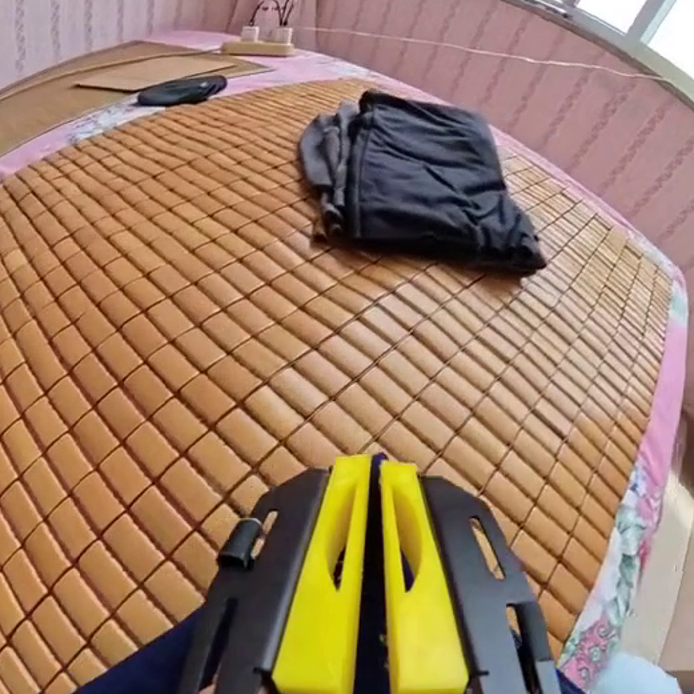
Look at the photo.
* **depth at the spot at (168, 512) (centimeters):** 22.3
* **lens-to-spot at (337, 187) distance (centimeters):** 45.3
* **distant one of the spot at (484, 594), the spot at (661, 297):** spot at (661, 297)
* **the spot at (337, 187) ↔ the spot at (428, 674) distance (centimeters):** 47.9
* **distance between the spot at (661, 297) and the spot at (127, 564) (centimeters):** 92.0
* **estimated depth of the spot at (127, 564) (centimeters):** 19.7
